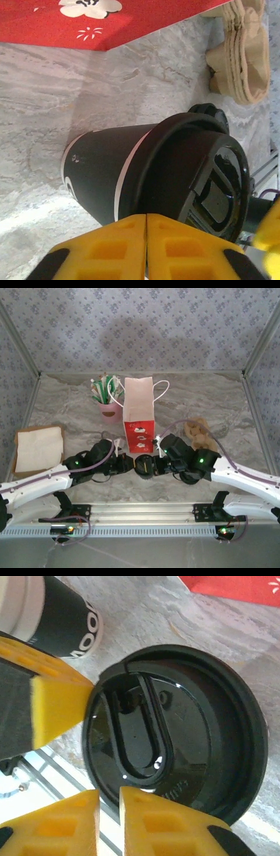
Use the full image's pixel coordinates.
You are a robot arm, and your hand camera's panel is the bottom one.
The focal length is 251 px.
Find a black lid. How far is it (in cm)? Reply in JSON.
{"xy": [184, 737], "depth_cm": 9.5}
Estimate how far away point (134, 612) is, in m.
0.254
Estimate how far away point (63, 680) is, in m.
0.118
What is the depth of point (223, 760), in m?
0.085
